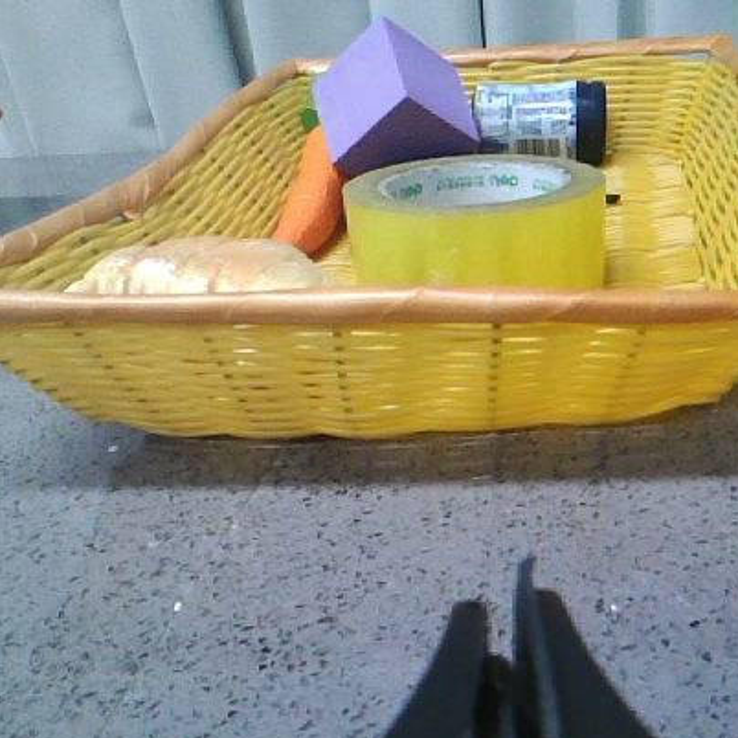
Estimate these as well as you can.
Given that the carrot won't move, must the tape go left or right to reach it? -> left
Are my jaws positioned on the right of the purple block at (391, 96)? (yes/no) -> yes
Which way in the image, up or down, should the robot move the purple block at (391, 96) to put it at the tape? -> down
